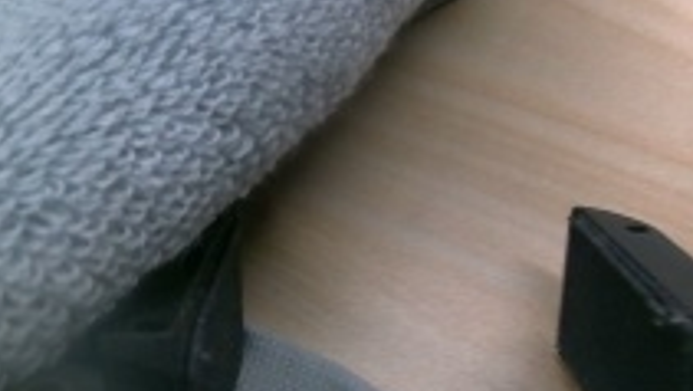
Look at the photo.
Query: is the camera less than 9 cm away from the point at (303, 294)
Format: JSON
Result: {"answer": false}
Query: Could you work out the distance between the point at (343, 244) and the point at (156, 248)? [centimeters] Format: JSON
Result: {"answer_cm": 6.2}
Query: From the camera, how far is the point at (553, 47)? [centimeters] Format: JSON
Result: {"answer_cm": 15.0}
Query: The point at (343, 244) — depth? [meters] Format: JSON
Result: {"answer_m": 0.133}
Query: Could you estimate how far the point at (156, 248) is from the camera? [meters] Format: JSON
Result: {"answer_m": 0.074}
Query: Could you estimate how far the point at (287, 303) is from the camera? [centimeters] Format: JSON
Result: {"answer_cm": 12.7}
